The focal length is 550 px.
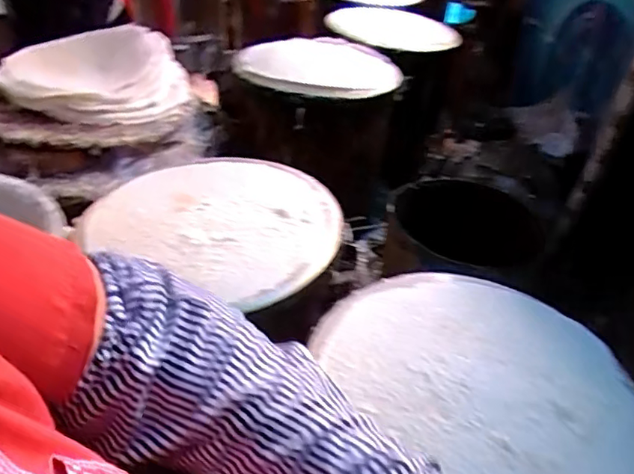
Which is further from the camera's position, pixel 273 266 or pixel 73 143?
pixel 73 143

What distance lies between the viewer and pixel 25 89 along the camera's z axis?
1.132 meters

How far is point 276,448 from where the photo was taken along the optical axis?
0.303 meters

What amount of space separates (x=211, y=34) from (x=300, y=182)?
1.658 metres

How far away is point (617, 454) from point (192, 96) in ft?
3.752

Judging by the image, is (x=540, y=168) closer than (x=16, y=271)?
No

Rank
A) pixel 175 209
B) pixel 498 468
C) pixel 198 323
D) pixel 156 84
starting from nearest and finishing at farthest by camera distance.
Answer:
1. pixel 198 323
2. pixel 498 468
3. pixel 175 209
4. pixel 156 84

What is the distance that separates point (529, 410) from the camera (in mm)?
562

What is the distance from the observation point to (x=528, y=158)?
1347mm

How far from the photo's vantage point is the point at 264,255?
73.9 centimetres

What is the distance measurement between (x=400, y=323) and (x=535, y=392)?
168mm

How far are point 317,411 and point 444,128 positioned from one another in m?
1.383

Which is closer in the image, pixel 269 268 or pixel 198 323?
pixel 198 323

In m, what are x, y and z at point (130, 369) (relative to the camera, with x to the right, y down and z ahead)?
(-0.103, 0.074, 0.304)

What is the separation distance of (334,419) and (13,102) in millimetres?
1101

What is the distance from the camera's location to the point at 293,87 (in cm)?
120.4

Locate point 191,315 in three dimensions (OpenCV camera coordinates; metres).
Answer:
(-0.076, 0.048, 0.336)

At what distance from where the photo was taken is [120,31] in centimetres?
129.1

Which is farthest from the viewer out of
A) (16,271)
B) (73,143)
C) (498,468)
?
(73,143)

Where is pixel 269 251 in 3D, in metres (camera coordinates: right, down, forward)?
(-0.065, 0.020, 0.746)

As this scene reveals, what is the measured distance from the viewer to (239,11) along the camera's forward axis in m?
2.612

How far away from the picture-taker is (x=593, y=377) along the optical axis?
61.1 cm

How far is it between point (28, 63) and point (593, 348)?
120.6 cm
